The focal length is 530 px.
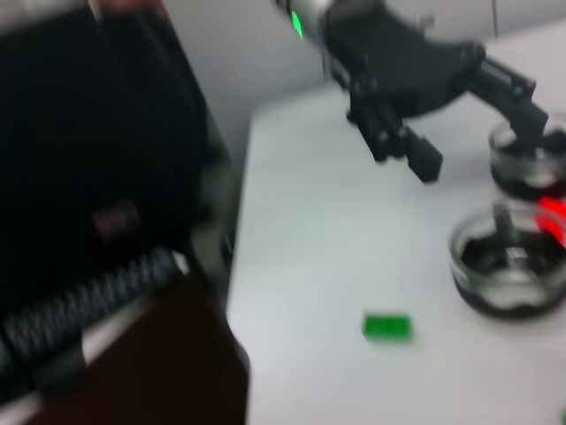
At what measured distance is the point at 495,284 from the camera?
321 mm

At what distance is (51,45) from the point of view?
536 millimetres

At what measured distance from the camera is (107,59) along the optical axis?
0.553 metres

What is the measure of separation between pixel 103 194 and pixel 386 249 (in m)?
0.368

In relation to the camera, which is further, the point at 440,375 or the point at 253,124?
the point at 253,124

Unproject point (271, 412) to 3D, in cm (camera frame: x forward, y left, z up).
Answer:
(35.5, 1.1, -13.0)

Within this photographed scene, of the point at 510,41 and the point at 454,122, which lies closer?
the point at 454,122

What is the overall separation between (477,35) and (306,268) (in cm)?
44.0

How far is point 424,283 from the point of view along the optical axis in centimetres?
39.9

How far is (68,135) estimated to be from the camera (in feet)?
1.946

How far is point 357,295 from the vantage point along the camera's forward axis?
1.346 feet

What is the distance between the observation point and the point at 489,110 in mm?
559

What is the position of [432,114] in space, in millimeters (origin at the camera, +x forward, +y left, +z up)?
(587, -157, 109)

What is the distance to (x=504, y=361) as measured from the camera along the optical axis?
33.2 centimetres

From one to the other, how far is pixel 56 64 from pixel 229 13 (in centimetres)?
23.2

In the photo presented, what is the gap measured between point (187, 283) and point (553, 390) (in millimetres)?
606

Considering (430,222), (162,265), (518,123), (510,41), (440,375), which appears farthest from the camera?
(162,265)
